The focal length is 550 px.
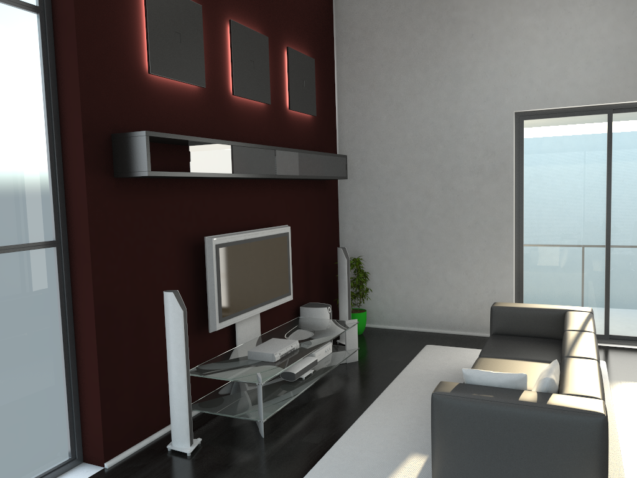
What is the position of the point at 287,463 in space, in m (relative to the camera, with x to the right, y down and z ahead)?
(-0.21, 1.53, 3.77)

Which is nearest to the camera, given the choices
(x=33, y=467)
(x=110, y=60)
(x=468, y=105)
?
(x=33, y=467)

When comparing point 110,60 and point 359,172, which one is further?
point 359,172

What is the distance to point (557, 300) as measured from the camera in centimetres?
652

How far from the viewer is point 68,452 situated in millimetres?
3772

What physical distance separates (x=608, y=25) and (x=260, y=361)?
509 centimetres

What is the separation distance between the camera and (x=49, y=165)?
362cm

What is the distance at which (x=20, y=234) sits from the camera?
343 cm

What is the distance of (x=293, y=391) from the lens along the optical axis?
4724mm

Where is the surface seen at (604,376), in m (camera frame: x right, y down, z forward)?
(2.71, 1.31, 5.23)

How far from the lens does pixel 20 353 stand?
3.44 meters

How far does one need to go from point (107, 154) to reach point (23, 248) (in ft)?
2.69

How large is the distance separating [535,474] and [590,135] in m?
4.47

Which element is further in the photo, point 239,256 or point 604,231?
point 604,231

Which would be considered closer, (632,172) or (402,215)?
(632,172)

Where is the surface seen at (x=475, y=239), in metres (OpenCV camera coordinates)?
(1.92, 0.01, 6.75)

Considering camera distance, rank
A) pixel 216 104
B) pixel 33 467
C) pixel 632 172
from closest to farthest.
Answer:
pixel 33 467 < pixel 216 104 < pixel 632 172

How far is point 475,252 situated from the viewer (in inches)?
266

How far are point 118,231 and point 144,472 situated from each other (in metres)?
1.64

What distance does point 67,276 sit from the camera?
373 centimetres

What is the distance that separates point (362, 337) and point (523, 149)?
2990mm

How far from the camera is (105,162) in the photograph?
3.77 m

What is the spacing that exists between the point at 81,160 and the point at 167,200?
84 cm
